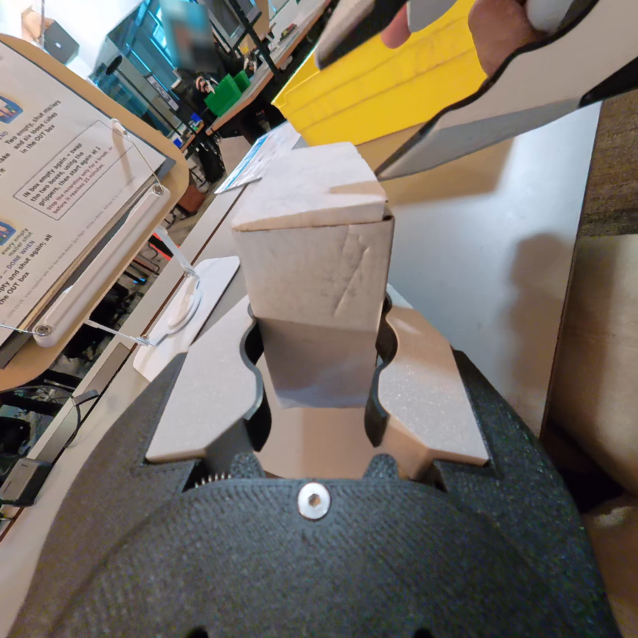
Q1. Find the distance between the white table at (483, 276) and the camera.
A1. That's 0.183 metres.

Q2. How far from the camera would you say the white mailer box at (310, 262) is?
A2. About 0.091 metres.

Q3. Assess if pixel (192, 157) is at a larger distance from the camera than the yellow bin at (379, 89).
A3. Yes

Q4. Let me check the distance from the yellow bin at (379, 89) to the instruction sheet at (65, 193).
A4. Just about 0.363 metres.

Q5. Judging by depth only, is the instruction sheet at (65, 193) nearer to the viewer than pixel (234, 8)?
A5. Yes

